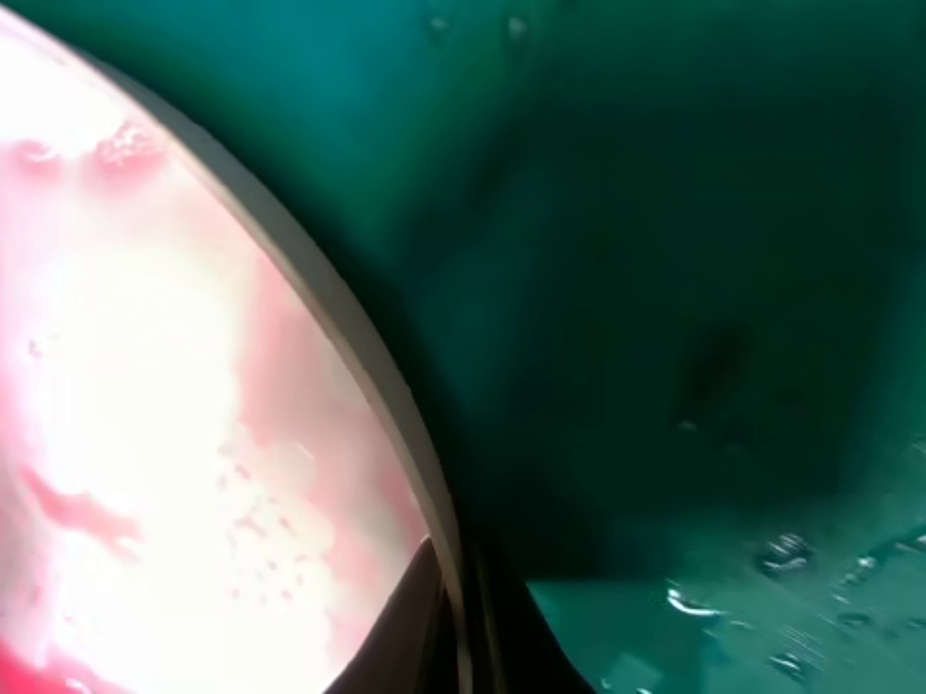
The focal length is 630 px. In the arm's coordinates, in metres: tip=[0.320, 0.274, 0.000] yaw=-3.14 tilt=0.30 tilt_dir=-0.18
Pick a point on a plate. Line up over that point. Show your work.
Plate: pixel (103, 367)
Going straight down, the gripper lands at: (468, 554)
Error right in the picture ~ -0.070 m
Error up in the picture ~ 0.021 m
Picture right, in the arm's axes = (cos(yaw), sin(yaw)) = (cos(-3.14), sin(-3.14)) = (-1.000, -0.002)
Picture up, in the arm's axes = (-sin(yaw), cos(yaw)) = (0.002, -1.000)
Move = error right * picture right + error up * picture up = -0.070 * (-1.000, -0.002) + 0.021 * (0.002, -1.000) = (0.070, -0.021) m
Goal = tip + move = (0.320, 0.274) + (0.070, -0.021) = (0.390, 0.253) m
Length of the move = sqrt(0.070**2 + (-0.021)**2) = 0.073 m
Lined up before moving (within 0.02 m)? 0.073 >= 0.02, so no
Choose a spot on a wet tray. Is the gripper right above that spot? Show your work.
Wet tray: pixel (776, 290)
Going straight down, the gripper lands at: (468, 554)
Error right in the picture ~ 0.037 m
Error up in the picture ~ 0.047 m
Picture right, in the arm's axes = (cos(yaw), sin(yaw)) = (cos(-3.14), sin(-3.14)) = (-1.000, -0.002)
Picture up, in the arm's axes = (-sin(yaw), cos(yaw)) = (0.002, -1.000)
Move = error right * picture right + error up * picture up = 0.037 * (-1.000, -0.002) + 0.047 * (0.002, -1.000) = (-0.037, -0.047) m
Goal = tip + move = (0.320, 0.274) + (-0.037, -0.047) = (0.283, 0.227) m
Length of the move = sqrt((-0.037)**2 + (-0.047)**2) = 0.060 m
Lined up (within 0.02 m)? 0.060 >= 0.02, so no
